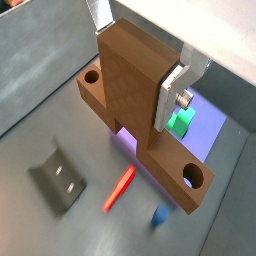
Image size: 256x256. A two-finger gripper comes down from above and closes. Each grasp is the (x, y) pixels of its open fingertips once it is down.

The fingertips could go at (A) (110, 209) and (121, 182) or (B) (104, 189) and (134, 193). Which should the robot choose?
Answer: B

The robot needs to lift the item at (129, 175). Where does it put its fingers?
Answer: [[114, 183], [126, 196]]

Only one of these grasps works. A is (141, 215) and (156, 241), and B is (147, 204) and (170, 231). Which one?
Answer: B

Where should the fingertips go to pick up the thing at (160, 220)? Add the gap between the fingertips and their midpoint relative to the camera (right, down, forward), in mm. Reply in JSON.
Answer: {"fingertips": [[152, 204], [166, 229]], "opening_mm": 43, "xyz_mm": [67, 132, 308]}

